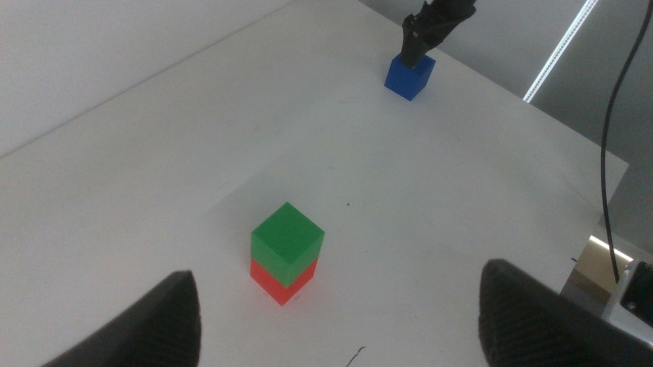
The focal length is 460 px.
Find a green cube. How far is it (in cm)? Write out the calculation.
Location: (287, 238)
Edges: (264, 268), (308, 219)
Span in pixels = √((308 - 264)² + (268 - 219)²) = 66 px
Real span ≈ 6.6 cm
Depth = focal length × real span / span in pixels = 460 × 6.6 / 66 = 46.0 cm
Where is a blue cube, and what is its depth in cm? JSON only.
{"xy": [406, 80], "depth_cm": 72.0}
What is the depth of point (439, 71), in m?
0.824
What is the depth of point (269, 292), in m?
0.500
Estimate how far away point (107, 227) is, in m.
0.547
